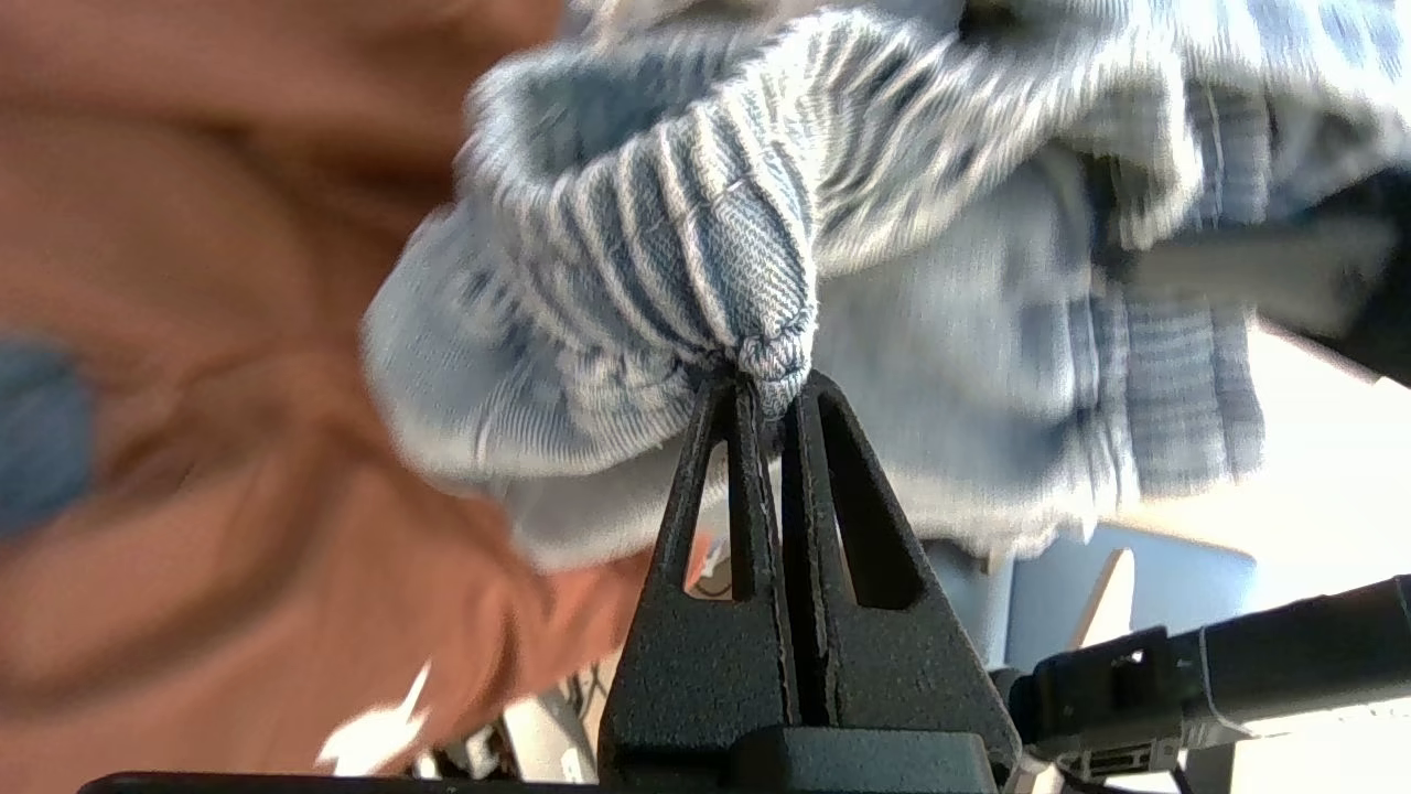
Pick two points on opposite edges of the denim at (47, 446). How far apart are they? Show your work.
Physical size ~ 6.0 cm
Endpoints: (47, 345), (47, 519)
Size in pixels = 519 - 345 = 174 px
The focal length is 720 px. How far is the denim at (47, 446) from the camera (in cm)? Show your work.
Depth = focal length * physical size / size in pixels = 720 * 6.0 / 174 = 24.8 cm
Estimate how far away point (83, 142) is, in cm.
23.4
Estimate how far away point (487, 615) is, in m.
0.401
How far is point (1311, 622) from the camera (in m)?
0.407
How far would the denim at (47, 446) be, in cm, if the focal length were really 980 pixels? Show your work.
Depth = focal length * physical size / size in pixels = 980 * 6.0 / 174 = 33.8 cm
